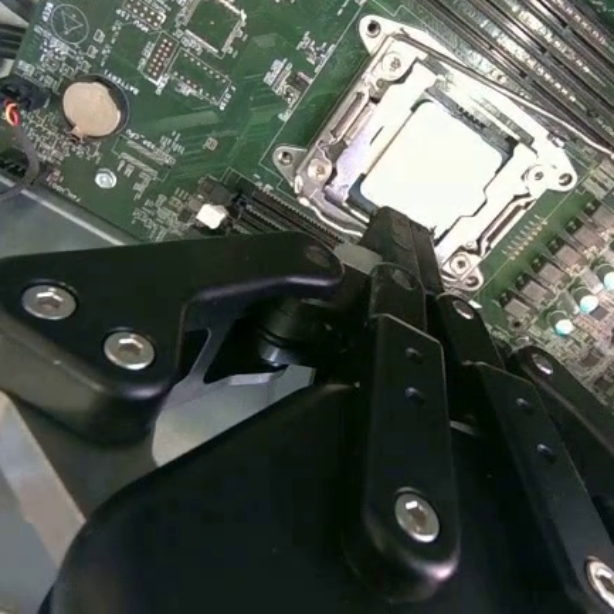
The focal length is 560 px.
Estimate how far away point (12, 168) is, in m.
0.206
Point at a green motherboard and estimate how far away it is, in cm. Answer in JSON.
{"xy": [177, 91], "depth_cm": 20.3}
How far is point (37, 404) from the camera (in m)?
0.068
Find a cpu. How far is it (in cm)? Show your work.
Location: (438, 168)
Edges: (391, 142), (477, 208)
Size in pixels = sqrt((477 - 391)**2 + (208 - 142)**2) = 108 px
True size ~ 4.3 cm
Depth = focal length * true size / size in pixels = 560 * 4.3 / 108 = 22.3 cm
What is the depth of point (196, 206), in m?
0.221
